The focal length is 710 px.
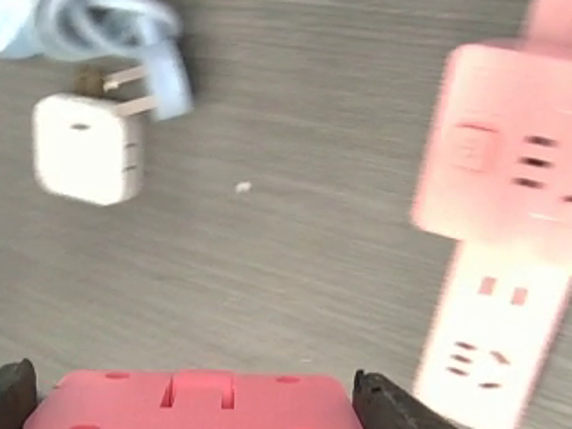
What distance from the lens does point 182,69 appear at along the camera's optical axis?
1.220 ft

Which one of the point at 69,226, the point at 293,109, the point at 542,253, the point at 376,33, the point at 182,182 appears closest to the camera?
the point at 542,253

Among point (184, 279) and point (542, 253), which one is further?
point (184, 279)

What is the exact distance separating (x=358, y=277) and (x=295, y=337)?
52mm

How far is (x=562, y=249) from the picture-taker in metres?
0.221

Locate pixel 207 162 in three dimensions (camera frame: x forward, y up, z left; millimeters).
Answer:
(377, 27, 42)

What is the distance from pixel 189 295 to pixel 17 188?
143 millimetres

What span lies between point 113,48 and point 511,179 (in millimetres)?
221

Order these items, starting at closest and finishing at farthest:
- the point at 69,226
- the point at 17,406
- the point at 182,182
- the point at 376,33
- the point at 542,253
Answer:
the point at 17,406, the point at 542,253, the point at 376,33, the point at 182,182, the point at 69,226

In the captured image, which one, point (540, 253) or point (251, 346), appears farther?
point (251, 346)

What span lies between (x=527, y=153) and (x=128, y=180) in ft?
0.763

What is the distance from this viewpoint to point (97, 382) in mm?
144

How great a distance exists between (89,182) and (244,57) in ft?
0.376

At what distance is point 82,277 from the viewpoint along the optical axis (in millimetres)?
440

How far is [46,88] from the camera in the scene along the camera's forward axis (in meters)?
0.419

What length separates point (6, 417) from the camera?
11.1cm

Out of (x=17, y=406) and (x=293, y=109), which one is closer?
(x=17, y=406)

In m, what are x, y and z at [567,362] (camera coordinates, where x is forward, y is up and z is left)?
(0.313, -0.064, -0.120)

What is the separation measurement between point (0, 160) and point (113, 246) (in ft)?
0.335

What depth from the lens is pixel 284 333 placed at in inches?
14.87

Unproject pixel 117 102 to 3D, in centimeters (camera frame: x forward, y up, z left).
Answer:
(38.9, 6.0, 9.3)

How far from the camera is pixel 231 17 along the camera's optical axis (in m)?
0.353

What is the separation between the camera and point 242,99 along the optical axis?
36.0cm
